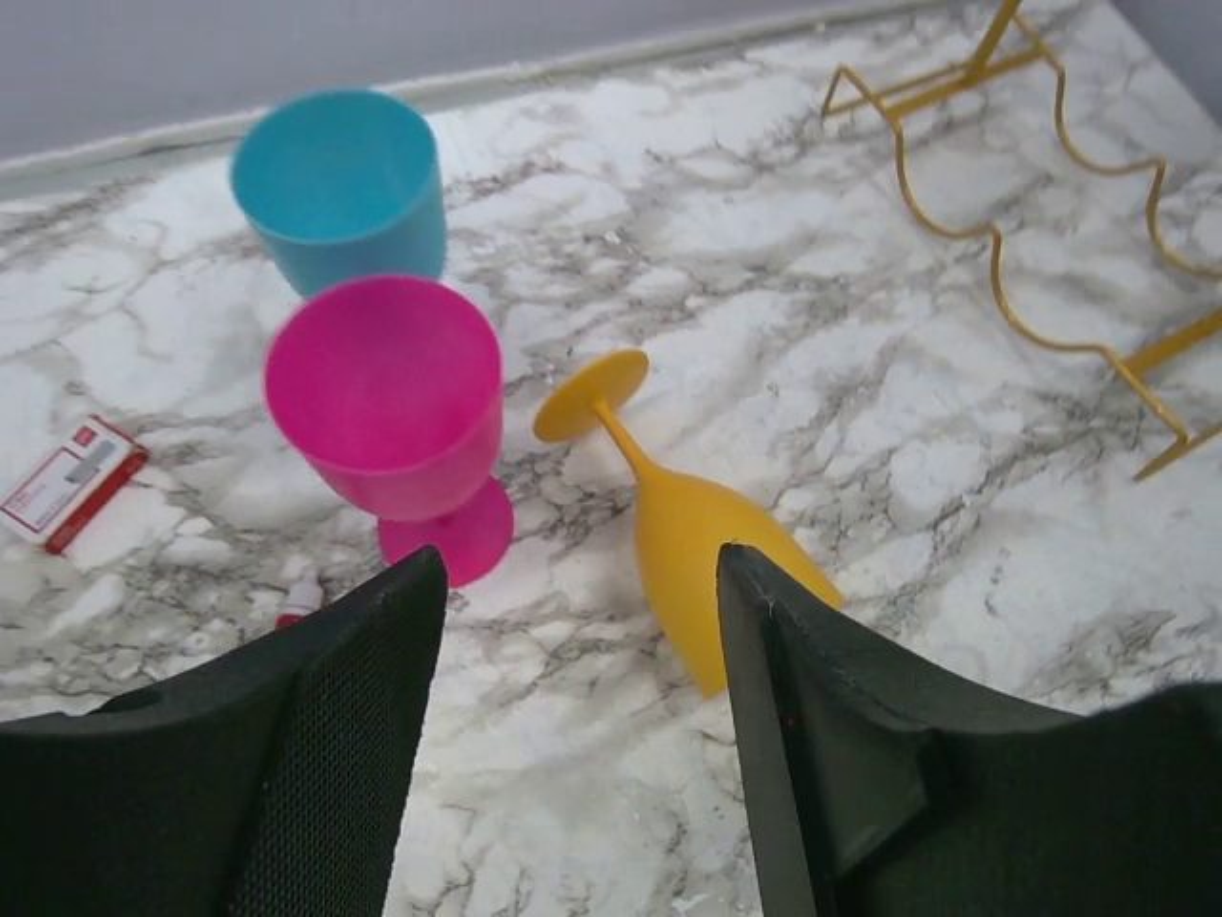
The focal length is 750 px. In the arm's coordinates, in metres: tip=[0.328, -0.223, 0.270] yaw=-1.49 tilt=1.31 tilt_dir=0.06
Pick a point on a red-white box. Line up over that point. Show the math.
Red-white box: pixel (73, 482)
Spot straight below the gripper: (564, 719)
Offset right in the image ≈ -0.263 m
Offset up in the image ≈ 0.117 m
Image right, in the arm's axes = (cos(yaw), sin(yaw)) = (cos(-1.49), sin(-1.49)) = (0.081, -0.997)
Image up, in the arm's axes = (-sin(yaw), cos(yaw)) = (0.997, 0.081)
Move = offset right × image right + offset up × image up = -0.263 × (0.081, -0.997) + 0.117 × (0.997, 0.081) = (0.095, 0.272) m
Goal = tip + move = (0.328, -0.223) + (0.095, 0.272) = (0.423, 0.049) m
Distance to move = √(0.095² + 0.272²) = 0.288 m
Lined up to begin with (within 0.02 m)? 0.288 ≥ 0.02, so no
